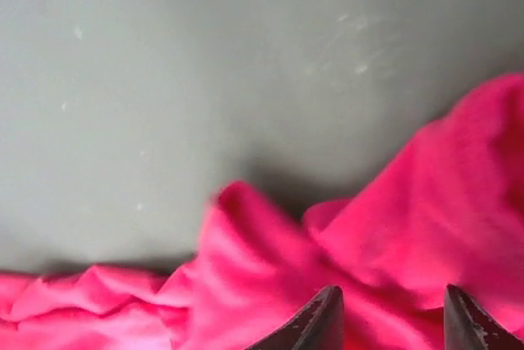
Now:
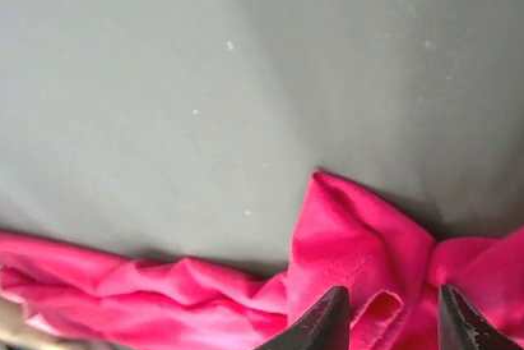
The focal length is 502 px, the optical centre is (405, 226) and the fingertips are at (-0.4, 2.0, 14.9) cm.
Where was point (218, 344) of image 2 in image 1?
out of view
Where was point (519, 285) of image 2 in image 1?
[380, 237]
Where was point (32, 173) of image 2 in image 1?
out of view
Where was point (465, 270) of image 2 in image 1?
[327, 232]
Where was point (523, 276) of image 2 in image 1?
[381, 228]
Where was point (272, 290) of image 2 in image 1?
[175, 283]
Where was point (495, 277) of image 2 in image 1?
[353, 234]
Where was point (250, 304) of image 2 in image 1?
[156, 301]
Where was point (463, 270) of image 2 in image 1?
[325, 232]
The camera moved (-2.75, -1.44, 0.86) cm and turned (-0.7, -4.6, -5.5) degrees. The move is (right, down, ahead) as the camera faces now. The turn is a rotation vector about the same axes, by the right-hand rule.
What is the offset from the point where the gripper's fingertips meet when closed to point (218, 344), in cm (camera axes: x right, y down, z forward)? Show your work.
Same point in image 1: out of view, so can't triangulate
Estimated depth ≈ 30.2 cm
Right of the camera = (x - centre x) * depth / focal length = (218 - 405) * 30.2 / 502 = -11.2 cm
Down from the camera = (y - centre y) * depth / focal length = (344 - 226) * 30.2 / 502 = 7.1 cm
From the fingertips = (right, down, depth) - fingertips = (-11.2, 7.1, 30.2) - (-0.4, 2.0, 14.9) = (-10.8, 5.1, 15.3) cm
Is that point where the fingertips would close? no
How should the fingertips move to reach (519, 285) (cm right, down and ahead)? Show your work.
Same point in image 1: (380, 237)
Lens distortion: small
Corrected for the turn = (380, 237) rotated by (0.7, 4.6, 5.5) degrees = (420, 230)
Disparity in x = 420 - 519 = -99 px
Pixels from centre = 420 - 405 = 15 px
Depth = (focal length * move right - pixels from centre * move ahead) / disparity = (502 * (-2.75) - 15 * 0.86) / (-99) = (-1380.5 - 12.9) / (-99) = -1393.4 / (-99) = 14.1 cm
Right of the camera = (x - centre x) * depth / focal length = (519 - 405) * 14.1 / 502 = 3.2 cm
Down from the camera = (y - centre y) * depth / focal length = (285 - 226) * 14.1 / 502 = 1.7 cm
From the fingertips = (right, down, depth) - fingertips = (3.2, 1.7, 14.1) - (-0.4, 2.0, 14.9) = (3.6, -0.3, -0.8) cm
Is that point where the fingertips would close? maybe
